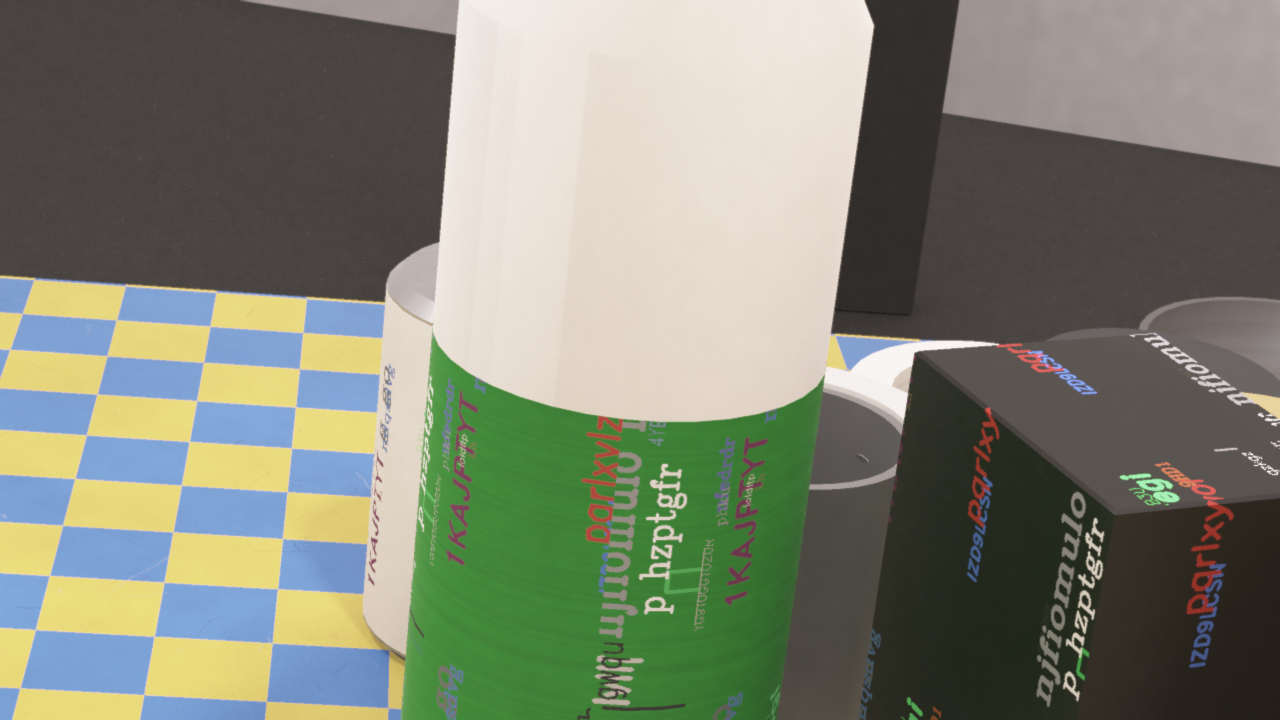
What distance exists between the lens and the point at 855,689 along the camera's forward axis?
74.5 centimetres

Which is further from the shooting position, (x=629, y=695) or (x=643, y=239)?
(x=629, y=695)

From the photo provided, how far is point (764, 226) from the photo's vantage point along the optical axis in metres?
0.577

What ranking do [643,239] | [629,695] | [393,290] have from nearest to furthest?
[643,239]
[629,695]
[393,290]

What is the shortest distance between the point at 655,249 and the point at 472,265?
1.72 inches

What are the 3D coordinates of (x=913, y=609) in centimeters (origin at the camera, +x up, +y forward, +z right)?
(-5.7, 64.8, 6.3)

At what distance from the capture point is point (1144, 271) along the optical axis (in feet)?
12.371

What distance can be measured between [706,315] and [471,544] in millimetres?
77

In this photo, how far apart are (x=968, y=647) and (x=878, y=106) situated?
281.7 centimetres

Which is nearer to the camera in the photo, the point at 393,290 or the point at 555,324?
the point at 555,324

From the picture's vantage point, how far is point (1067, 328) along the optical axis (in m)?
3.543

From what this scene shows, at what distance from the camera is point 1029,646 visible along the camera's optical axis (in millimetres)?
602

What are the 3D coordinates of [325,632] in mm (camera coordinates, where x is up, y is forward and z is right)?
(-78, 810, -90)

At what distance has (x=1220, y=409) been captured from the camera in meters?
0.625

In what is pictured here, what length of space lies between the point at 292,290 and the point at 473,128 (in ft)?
9.289

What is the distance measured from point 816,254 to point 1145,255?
3306 mm

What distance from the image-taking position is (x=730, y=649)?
2.027 ft

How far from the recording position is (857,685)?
2.445 feet

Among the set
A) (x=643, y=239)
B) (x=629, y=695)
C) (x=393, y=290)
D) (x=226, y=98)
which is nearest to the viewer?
(x=643, y=239)

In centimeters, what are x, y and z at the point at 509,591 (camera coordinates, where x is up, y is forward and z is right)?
(-5.0, 60.7, -2.8)

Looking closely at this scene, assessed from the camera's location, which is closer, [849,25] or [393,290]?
[849,25]

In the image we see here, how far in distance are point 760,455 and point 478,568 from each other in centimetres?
6.6

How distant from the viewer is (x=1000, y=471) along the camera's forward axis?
1.996ft
